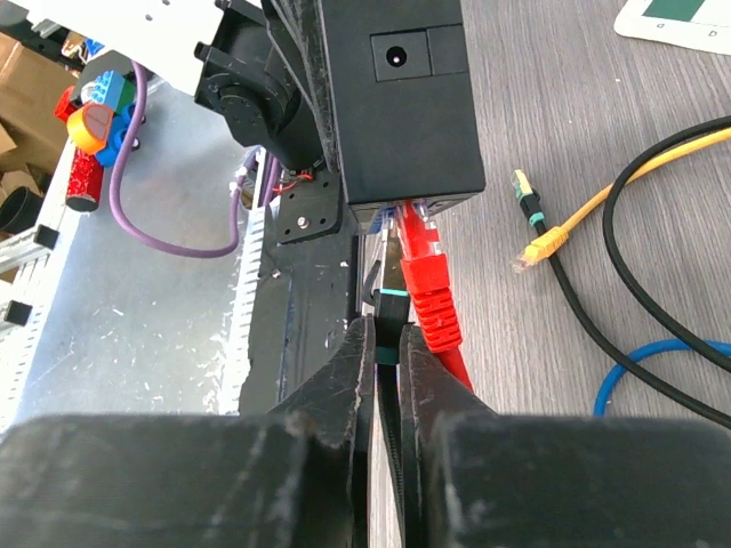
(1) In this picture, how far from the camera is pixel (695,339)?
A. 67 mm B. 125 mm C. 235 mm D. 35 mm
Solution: C
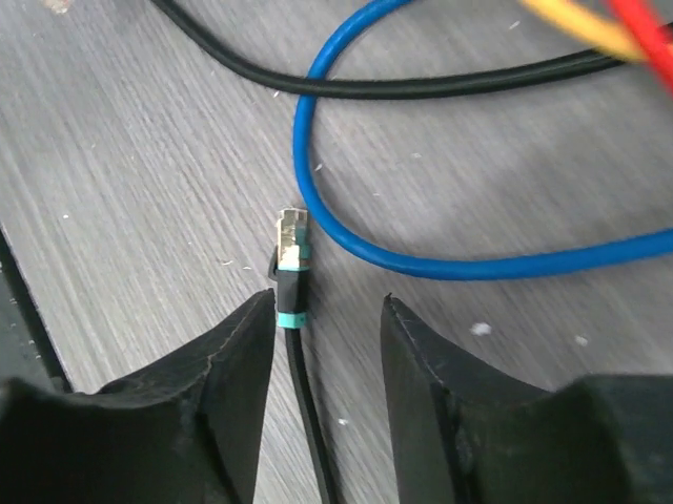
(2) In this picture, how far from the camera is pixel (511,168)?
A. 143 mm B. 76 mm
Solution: A
